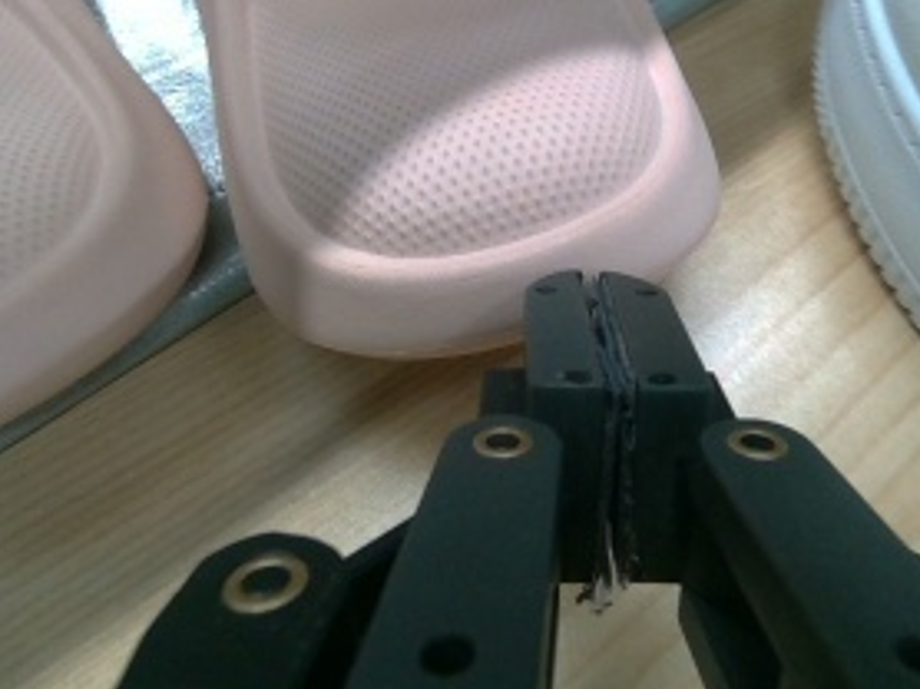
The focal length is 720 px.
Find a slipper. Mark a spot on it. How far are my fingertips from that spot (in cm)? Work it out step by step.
Where the fingertips would meet: pixel (606, 357), depth ≈ 11.2 cm
Slipper: pixel (468, 154), depth ≈ 11.4 cm
Forward = object depth − fingertip depth = 11.4 − 11.2 = 0.2 cm
Right of the fingertips ≈ -2.2 cm
Down from the fingertips ≈ -3.2 cm
Total distance = √(forward² + right² + down²) = √(0.2² + (-2.2)² + (-3.2)²) = 3.9 cm
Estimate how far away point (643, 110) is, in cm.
12.2
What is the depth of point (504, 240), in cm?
11.4
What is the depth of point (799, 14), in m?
0.194
